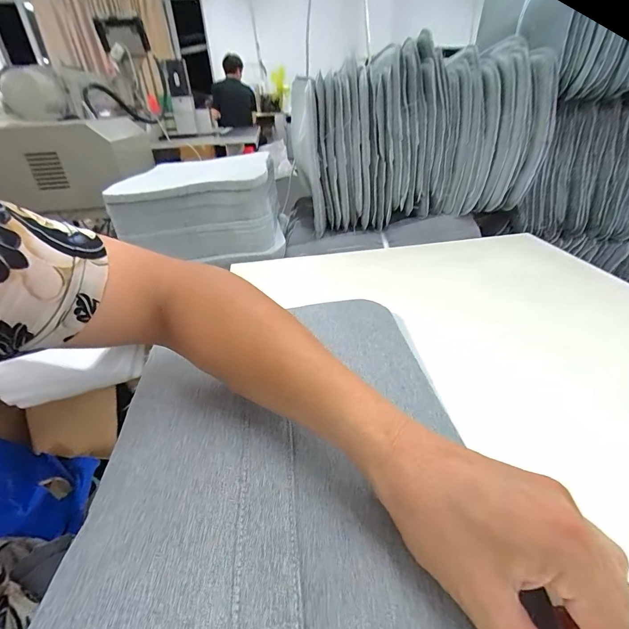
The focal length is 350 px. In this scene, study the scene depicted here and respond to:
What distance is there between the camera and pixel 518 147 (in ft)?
1.957

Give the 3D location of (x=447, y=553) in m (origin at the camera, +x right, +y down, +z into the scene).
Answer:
(0.059, 0.107, 0.157)

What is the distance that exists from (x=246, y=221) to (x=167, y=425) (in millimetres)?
389

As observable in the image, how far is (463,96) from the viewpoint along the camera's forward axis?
568mm

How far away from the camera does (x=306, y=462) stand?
0.827 ft

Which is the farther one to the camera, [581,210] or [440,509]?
[581,210]

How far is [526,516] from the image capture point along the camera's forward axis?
0.148 meters

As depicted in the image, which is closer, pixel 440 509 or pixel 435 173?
pixel 440 509

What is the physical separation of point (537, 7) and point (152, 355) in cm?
78.1

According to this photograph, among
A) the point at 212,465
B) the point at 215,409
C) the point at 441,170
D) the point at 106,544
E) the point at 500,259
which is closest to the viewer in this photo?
the point at 106,544

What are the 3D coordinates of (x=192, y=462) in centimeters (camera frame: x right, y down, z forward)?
(-8.7, 10.5, 25.1)

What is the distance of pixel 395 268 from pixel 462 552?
1.562 ft

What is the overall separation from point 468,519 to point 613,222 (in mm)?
857

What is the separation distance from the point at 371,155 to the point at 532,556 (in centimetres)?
60.3

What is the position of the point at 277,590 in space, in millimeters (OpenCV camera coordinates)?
(-19, 141, 181)

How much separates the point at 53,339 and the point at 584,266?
1.989ft

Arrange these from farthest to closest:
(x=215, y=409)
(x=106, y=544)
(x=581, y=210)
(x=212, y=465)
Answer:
(x=581, y=210) → (x=215, y=409) → (x=212, y=465) → (x=106, y=544)

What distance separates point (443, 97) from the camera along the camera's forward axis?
0.573 m

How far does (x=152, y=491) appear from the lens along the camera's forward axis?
0.770 ft

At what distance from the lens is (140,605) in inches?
7.09

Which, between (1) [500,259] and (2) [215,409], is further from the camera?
(1) [500,259]

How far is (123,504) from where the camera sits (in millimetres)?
229

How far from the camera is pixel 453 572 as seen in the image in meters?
0.156
